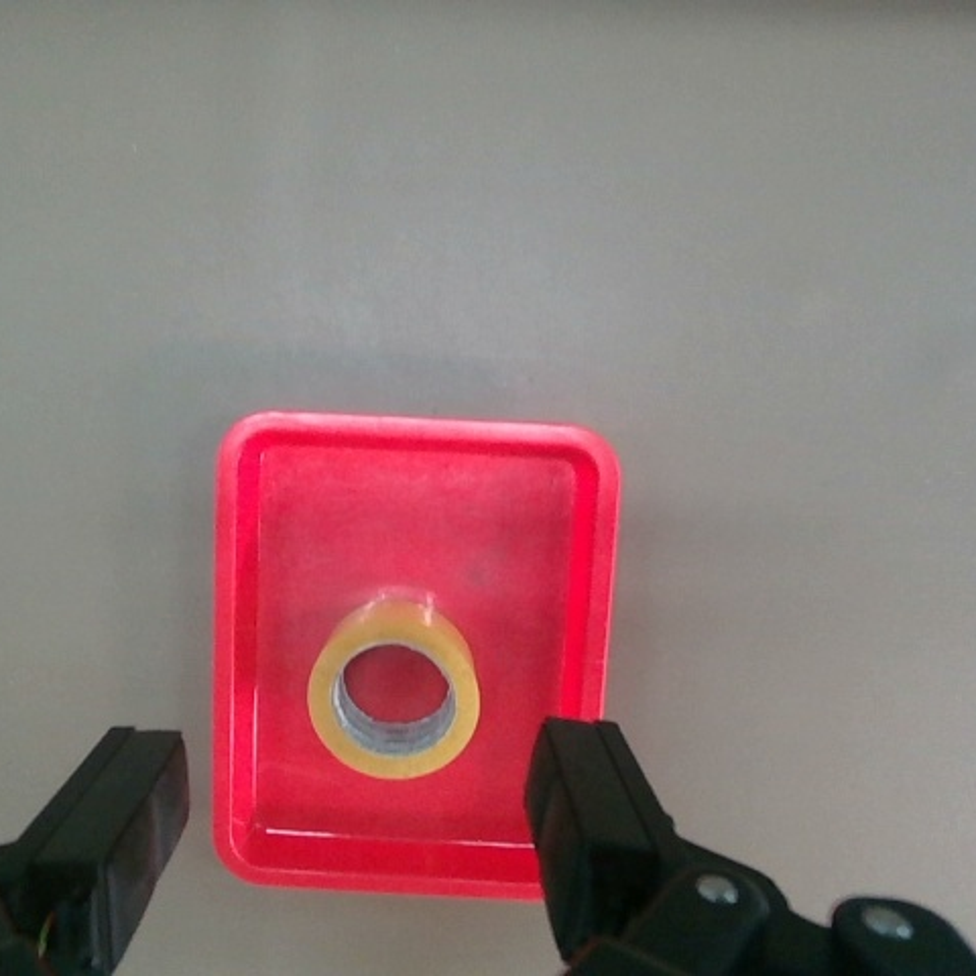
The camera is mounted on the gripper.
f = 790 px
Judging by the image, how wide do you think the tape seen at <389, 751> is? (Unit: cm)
11.3 cm

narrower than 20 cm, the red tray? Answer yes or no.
no

